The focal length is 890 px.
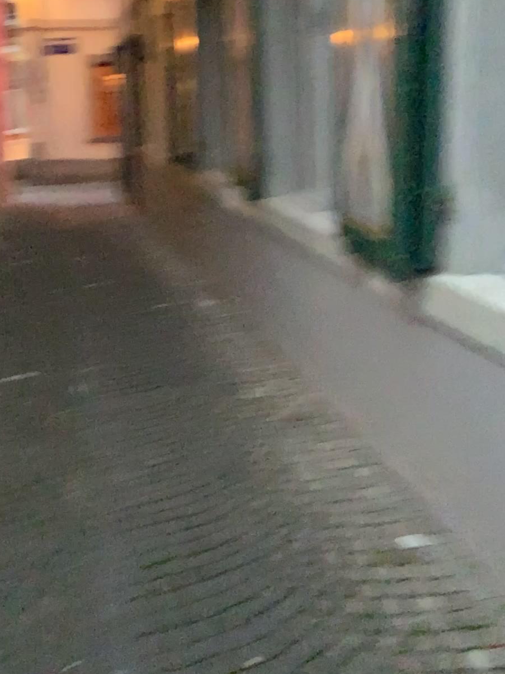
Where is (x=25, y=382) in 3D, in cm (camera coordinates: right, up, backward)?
(-117, -23, -455)

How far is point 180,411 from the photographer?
4.12 metres

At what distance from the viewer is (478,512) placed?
95.7 inches

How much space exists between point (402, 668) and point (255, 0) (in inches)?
137

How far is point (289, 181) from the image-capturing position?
4.10 meters

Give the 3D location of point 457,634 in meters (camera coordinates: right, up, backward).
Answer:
(0.51, -0.73, -2.34)

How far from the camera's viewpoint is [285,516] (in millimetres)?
3025

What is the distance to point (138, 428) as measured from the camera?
3936 millimetres

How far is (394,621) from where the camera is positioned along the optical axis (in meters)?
2.40

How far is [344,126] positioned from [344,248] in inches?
15.4

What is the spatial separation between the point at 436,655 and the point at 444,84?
1523 mm

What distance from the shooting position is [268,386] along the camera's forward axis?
14.2ft

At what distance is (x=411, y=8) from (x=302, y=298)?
1579 mm

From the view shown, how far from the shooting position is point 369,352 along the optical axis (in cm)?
310

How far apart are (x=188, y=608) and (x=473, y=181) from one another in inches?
57.7

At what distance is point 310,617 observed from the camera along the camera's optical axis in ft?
8.02

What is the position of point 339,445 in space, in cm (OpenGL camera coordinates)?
(33, -41, -351)
